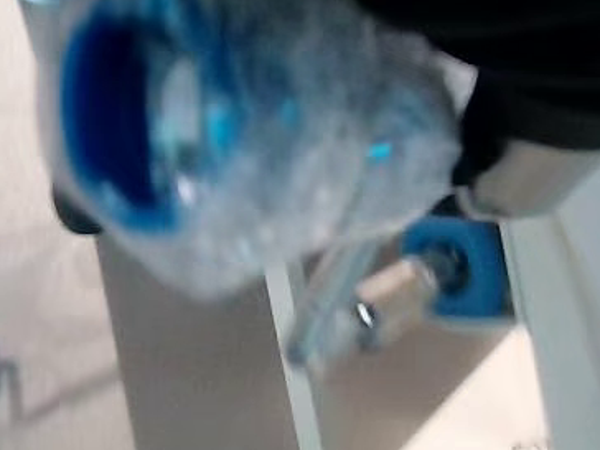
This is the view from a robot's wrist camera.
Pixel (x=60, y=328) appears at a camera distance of 51.0 centimeters.
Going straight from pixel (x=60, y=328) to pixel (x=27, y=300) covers 4.5 centimeters.
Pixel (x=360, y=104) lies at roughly 8.5 centimeters from the camera.
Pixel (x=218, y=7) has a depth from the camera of 7.8 centimeters.
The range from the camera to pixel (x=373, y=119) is 8.7 centimeters.
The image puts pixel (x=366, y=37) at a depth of 8.5 centimeters.
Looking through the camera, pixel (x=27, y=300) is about 49.1 centimeters away.
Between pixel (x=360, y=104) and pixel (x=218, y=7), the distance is 2.6 centimeters.
